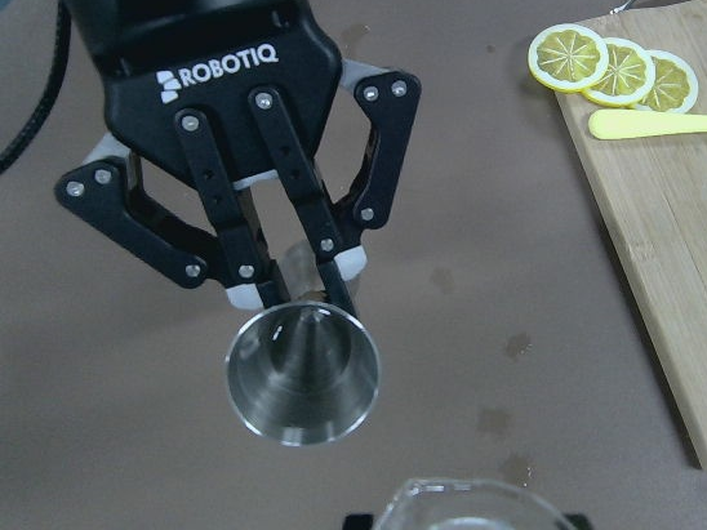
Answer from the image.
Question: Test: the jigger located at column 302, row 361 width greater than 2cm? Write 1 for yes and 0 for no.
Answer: 1

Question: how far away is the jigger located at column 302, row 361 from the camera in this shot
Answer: It's 0.21m away.

